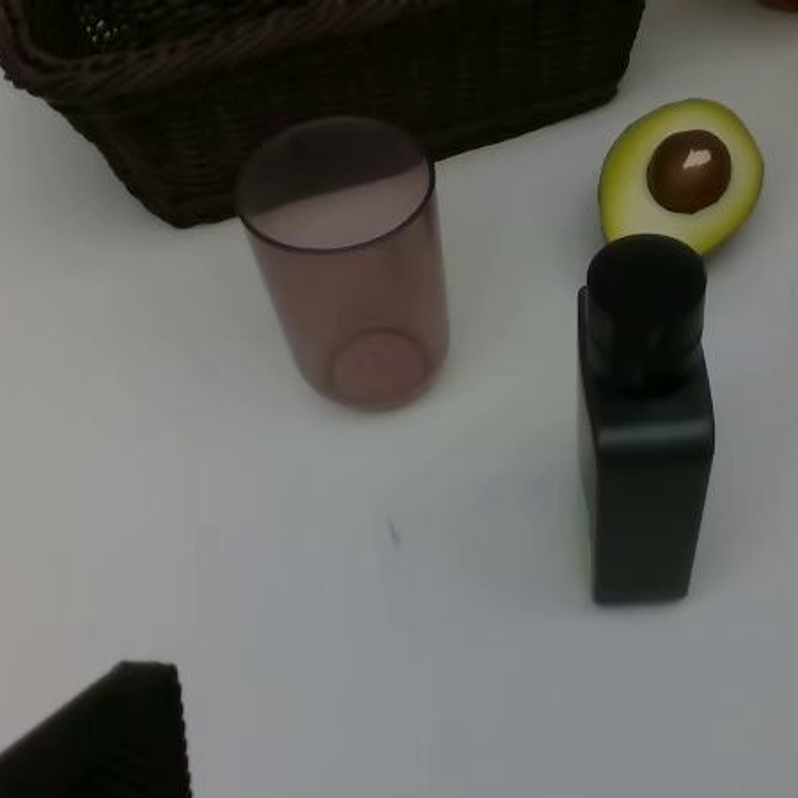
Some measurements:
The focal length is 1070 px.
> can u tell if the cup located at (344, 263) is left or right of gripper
Left, no doubt.
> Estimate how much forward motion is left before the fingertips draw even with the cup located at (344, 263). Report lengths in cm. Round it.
24 cm in the pointing direction.
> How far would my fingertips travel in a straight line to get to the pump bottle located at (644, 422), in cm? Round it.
Looks like 18 cm.
